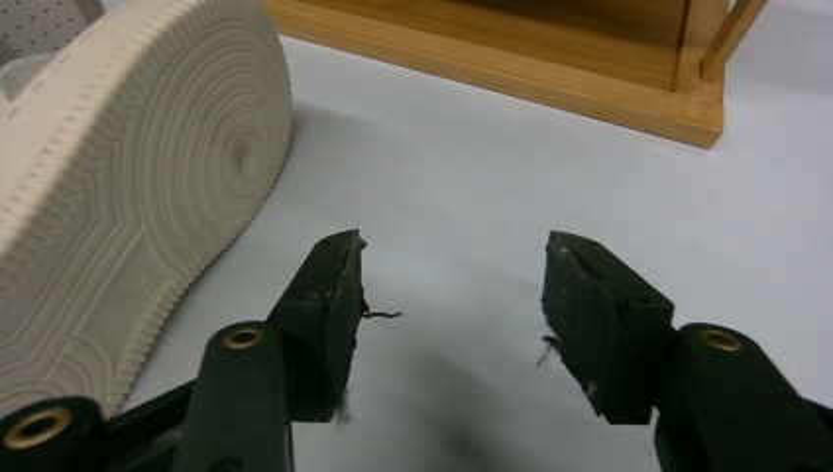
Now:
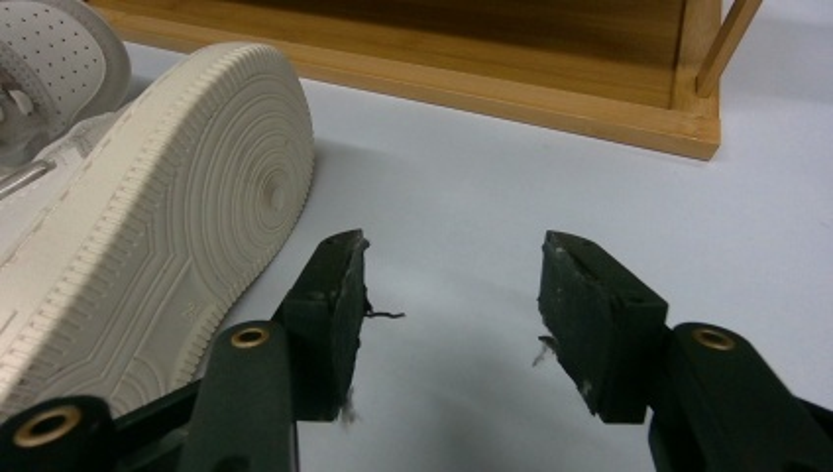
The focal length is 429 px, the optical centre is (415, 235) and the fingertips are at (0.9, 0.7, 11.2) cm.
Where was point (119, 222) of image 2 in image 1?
[51, 181]
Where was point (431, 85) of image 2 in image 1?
[422, 51]
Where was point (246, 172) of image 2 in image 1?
[212, 132]
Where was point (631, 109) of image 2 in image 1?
[633, 89]
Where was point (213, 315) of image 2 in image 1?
[171, 290]
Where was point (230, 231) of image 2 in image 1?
[193, 197]
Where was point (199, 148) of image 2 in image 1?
[154, 100]
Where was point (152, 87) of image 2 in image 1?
[97, 24]
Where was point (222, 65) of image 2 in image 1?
[185, 5]
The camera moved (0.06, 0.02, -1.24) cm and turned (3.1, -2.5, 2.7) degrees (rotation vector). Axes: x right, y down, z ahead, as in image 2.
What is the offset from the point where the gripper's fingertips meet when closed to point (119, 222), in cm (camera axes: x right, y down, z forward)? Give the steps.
Same point in image 1: (51, 181)
Lens distortion: small
Without the rotation = (51, 181) rotated by (-3.1, 2.5, -2.7) degrees = (82, 222)
Shift in x = 82 - 119 = -37 px
Pixels from centre = 82 - 415 = -333 px
Depth = (focal length * move right - pixels from centre * move ahead) / shift = (429 * 0.06 - (-333) * (-1.24)) / (-37) = (25.74 - 412.92) / (-37) = -387.18 / (-37) = 10.5 cm
Right of the camera = (x - centre x) * depth / focal length = (119 - 415) * 10.5 / 429 = -7.2 cm
Down from the camera = (y - centre y) * depth / focal length = (222 - 235) * 10.5 / 429 = -0.3 cm
From the fingertips = (right, down, depth) - fingertips = (-7.2, -0.3, 10.5) - (0.9, 0.7, 11.2) = (-8.1, -1.0, -0.7) cm
Is that point where the fingertips would close? no
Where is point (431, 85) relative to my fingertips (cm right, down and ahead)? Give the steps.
Same point in image 1: (422, 51)
Lens distortion: small
Without the rotation = (422, 51) rotated by (-3.1, 2.5, -2.7) degrees = (432, 77)
Shift in y = 77 - 85 = -8 px, too small to triangulate
Depth ~ 22.8 cm
Right of the camera = (x - centre x) * depth / focal length = (431 - 415) * 22.8 / 429 = 0.9 cm
Down from the camera = (y - centre y) * depth / focal length = (85 - 235) * 22.8 / 429 = -8.0 cm
From the fingertips = (right, down, depth) - fingertips = (0.9, -8.0, 22.8) - (0.9, 0.7, 11.2) = (0.0, -8.7, 11.6) cm
Is that point where the fingertips would close? no
